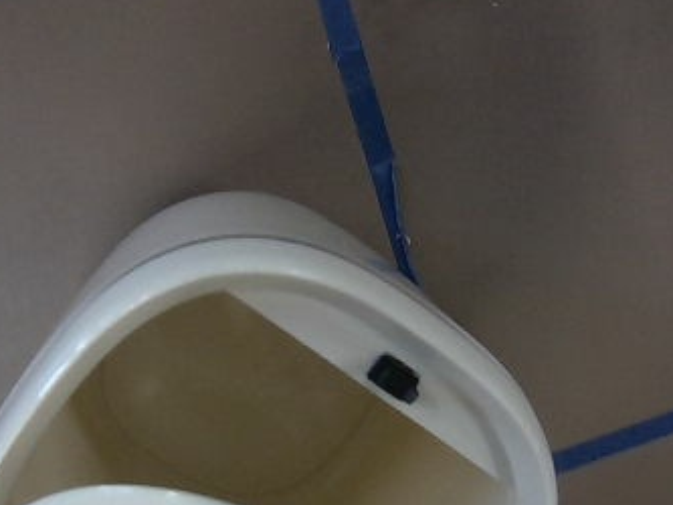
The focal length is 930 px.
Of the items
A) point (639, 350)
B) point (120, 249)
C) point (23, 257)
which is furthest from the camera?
point (639, 350)

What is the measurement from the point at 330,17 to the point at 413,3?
0.093ft

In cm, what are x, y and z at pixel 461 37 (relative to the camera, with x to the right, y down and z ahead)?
(4.3, -7.3, 32.7)

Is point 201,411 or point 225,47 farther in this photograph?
point 201,411

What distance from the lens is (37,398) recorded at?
19.6 cm

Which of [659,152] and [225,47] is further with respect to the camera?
[659,152]

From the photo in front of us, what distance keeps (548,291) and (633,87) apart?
7.9 centimetres

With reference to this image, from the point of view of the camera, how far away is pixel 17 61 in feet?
1.018

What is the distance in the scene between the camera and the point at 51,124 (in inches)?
12.43

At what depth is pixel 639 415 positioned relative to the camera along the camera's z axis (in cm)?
36.8

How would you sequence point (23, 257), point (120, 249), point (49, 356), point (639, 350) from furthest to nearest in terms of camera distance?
1. point (639, 350)
2. point (23, 257)
3. point (120, 249)
4. point (49, 356)

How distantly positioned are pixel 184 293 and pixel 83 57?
146 mm

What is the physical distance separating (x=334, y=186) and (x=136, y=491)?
0.582 ft

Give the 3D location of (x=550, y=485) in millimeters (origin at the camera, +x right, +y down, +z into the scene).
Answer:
(51, 56, 219)

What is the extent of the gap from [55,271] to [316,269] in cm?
15.8

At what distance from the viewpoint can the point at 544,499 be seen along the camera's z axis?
0.717ft

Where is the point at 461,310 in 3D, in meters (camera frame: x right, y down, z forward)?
(0.047, 0.022, 0.348)

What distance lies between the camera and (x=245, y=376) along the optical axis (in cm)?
34.0

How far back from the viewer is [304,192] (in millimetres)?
332

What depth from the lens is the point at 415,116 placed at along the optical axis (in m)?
0.331

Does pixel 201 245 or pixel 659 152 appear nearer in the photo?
pixel 201 245

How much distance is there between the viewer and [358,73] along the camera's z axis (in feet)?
1.066

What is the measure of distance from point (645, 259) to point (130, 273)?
22.2 centimetres
